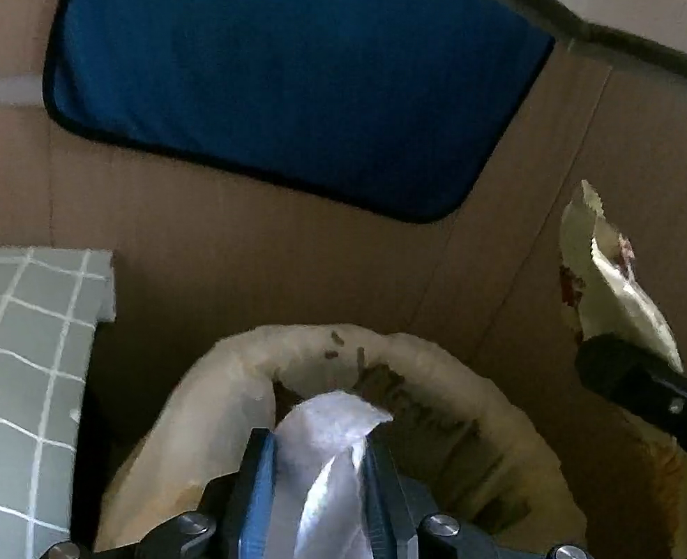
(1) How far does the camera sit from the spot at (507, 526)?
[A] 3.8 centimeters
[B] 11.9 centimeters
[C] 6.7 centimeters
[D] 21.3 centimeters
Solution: D
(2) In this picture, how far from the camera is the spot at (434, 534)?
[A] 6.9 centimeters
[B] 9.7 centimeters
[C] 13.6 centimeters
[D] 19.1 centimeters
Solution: A
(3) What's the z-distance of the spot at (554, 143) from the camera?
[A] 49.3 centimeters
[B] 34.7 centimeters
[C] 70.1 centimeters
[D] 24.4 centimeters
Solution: B
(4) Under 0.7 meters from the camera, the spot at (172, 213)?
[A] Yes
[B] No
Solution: A
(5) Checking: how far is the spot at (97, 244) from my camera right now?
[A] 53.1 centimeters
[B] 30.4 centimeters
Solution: B
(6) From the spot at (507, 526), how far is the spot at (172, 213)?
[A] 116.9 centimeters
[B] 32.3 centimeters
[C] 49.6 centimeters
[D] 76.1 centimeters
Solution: B
